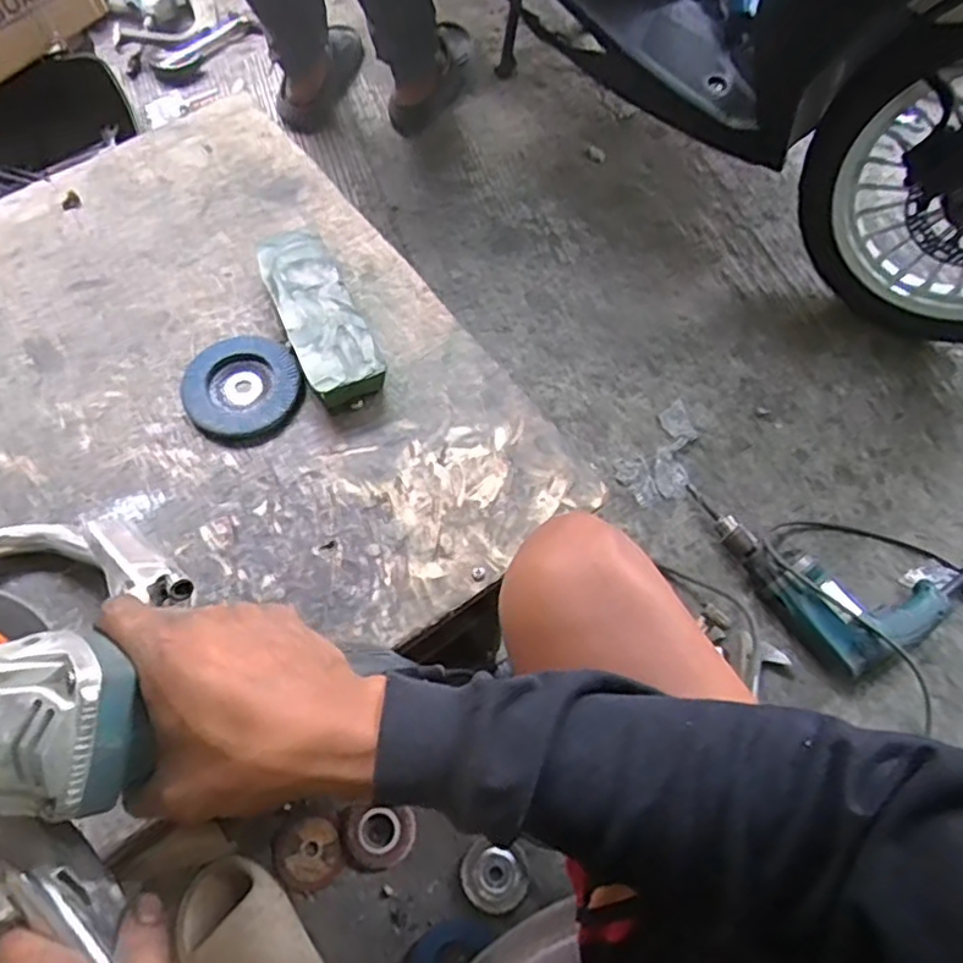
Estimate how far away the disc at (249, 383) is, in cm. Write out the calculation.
Edge pixels: (179, 389), (304, 389)
Physical size: about 10.5 cm
Apparent size = 304 - 179 = 125 px
Focal length: about 690 px
Depth = focal length * physical size / apparent size = 690 * 10.5 / 125 = 58.0 cm
